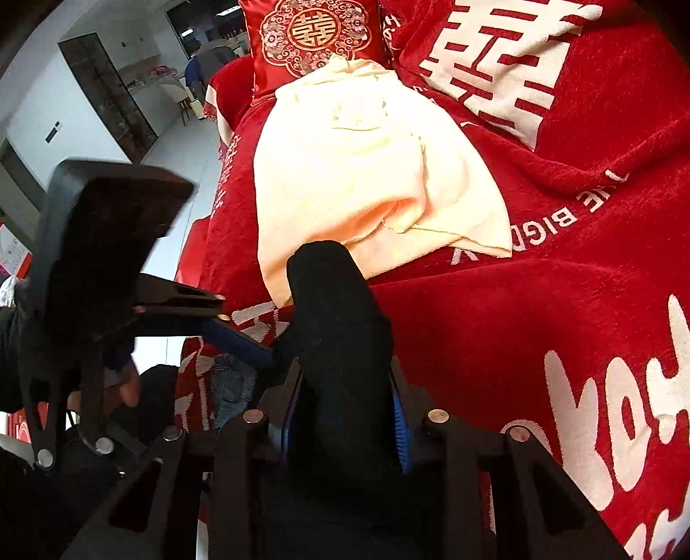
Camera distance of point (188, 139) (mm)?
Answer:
2418mm
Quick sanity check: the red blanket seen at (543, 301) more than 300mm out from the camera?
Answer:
no
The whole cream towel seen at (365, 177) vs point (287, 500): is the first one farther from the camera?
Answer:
yes
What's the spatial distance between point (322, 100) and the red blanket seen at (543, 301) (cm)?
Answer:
48.9cm
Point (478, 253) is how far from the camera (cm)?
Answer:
27.0cm
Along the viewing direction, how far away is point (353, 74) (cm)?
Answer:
51.5cm
